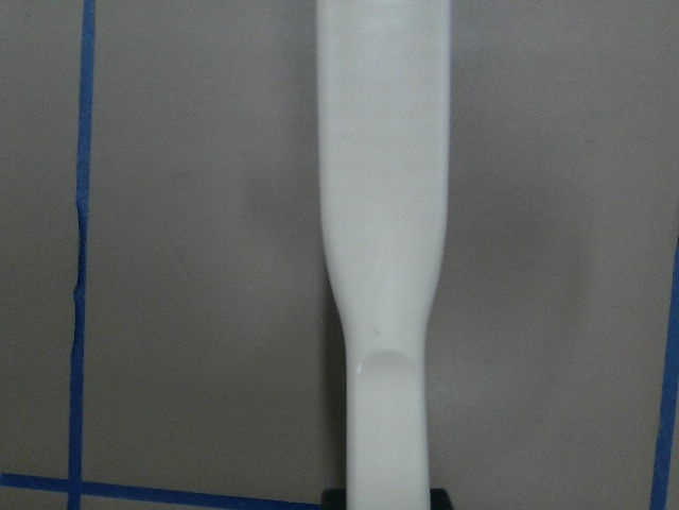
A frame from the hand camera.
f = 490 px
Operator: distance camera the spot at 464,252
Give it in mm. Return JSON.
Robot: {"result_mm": 327}
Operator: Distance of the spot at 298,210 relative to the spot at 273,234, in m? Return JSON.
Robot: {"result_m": 0.024}
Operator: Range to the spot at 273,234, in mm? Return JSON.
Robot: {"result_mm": 338}
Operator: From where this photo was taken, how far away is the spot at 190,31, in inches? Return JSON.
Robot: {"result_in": 13.2}
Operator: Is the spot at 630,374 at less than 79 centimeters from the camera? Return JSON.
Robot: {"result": true}
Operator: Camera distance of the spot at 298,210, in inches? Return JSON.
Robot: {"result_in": 13.2}
